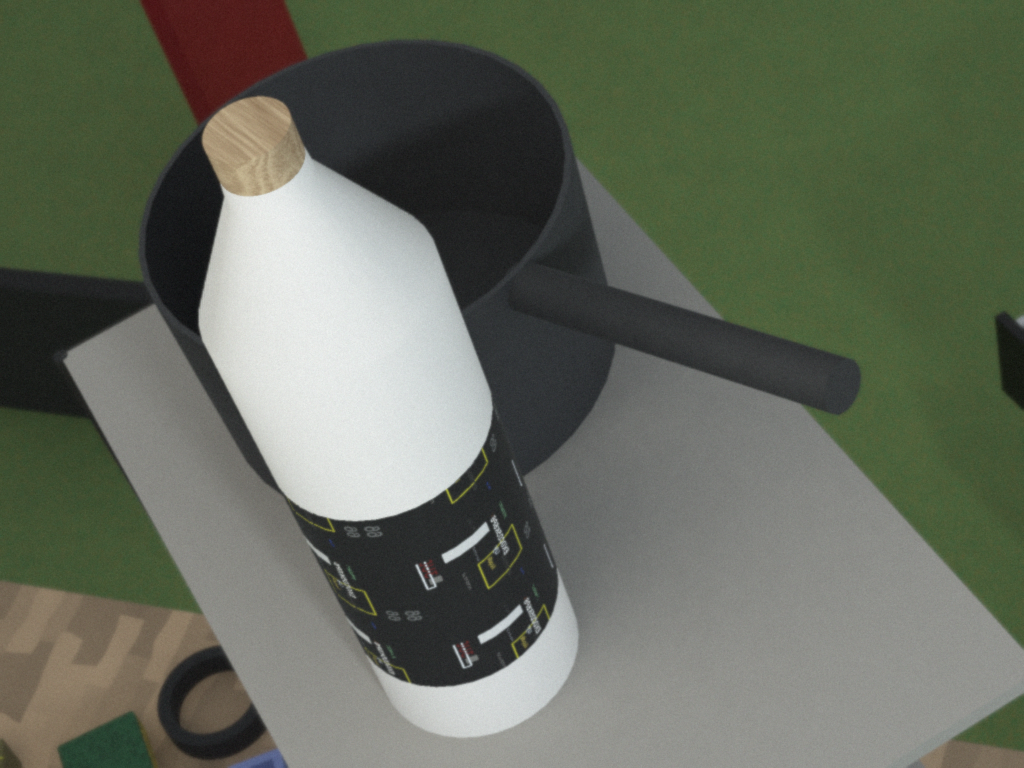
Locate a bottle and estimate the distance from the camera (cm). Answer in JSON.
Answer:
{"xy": [381, 431], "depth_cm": 75.6}

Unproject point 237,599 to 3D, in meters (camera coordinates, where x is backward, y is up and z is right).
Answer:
(-0.981, -0.097, -0.124)

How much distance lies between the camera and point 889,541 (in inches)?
36.19

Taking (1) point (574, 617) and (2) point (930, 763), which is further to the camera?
(2) point (930, 763)

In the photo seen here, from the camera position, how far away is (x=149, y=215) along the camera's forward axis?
987 millimetres

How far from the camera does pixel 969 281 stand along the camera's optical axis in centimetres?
299.3

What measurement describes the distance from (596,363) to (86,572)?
7.040 feet

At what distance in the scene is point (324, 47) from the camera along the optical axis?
3.65 metres

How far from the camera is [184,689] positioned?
1872 mm

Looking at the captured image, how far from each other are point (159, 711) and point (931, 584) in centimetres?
107.3

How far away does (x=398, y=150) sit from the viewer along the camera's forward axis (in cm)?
107.6

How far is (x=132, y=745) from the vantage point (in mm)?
1821

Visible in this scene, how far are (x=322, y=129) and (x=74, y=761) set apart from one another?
92.6 centimetres

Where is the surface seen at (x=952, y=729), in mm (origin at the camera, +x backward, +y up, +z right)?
(-860, -137, 174)

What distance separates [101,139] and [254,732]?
199.2 cm

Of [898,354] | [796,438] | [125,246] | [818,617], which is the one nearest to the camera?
[818,617]

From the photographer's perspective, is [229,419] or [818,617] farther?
[229,419]

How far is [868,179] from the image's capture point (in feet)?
10.37
